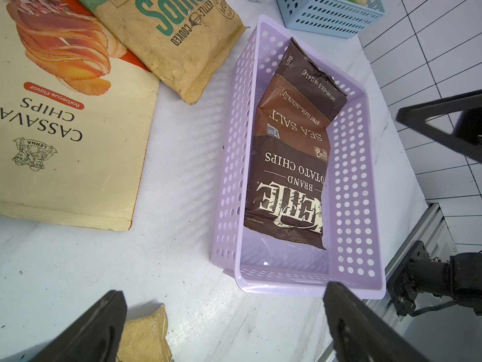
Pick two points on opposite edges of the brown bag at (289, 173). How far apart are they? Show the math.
Actual size ≈ 24.9 cm
Endpoints: (280, 238), (308, 57)
Size in pixels = sqrt((308 - 280)^2 + (238 - 57)^2) = 183 px
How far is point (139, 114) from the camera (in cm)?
25.4
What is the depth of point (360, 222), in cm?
32.6
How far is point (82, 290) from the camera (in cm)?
20.2
